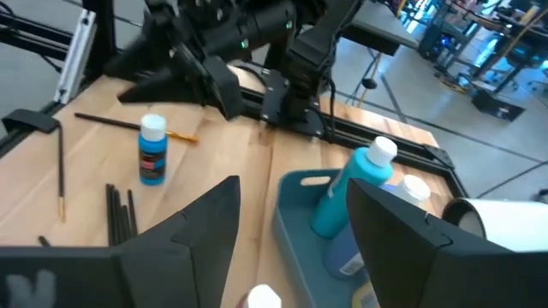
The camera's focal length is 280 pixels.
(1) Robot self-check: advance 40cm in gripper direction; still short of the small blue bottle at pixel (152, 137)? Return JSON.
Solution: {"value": false}
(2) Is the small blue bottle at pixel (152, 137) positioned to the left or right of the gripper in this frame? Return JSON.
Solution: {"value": "left"}
